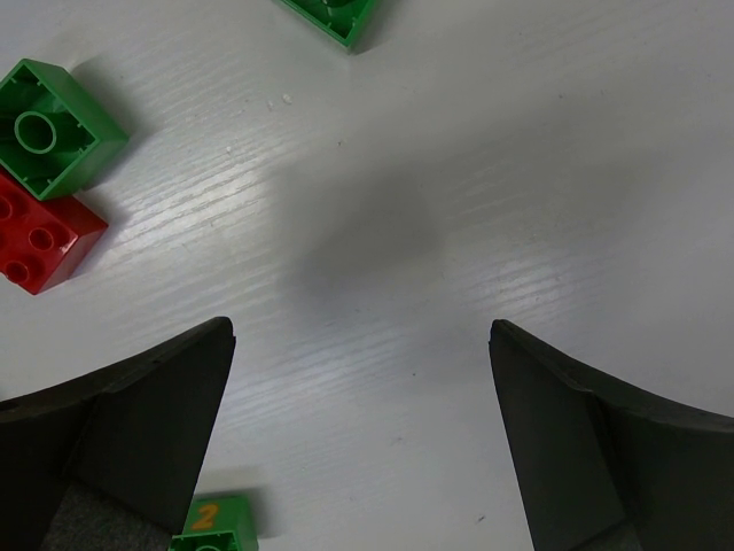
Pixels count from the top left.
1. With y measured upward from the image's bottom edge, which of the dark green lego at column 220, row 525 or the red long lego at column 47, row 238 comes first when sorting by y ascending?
The dark green lego
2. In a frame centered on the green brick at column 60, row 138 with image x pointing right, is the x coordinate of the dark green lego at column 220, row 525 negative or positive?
Positive
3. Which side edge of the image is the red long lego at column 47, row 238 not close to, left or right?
Right
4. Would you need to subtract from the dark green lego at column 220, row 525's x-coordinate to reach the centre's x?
No
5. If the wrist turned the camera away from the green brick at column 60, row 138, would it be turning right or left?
Right
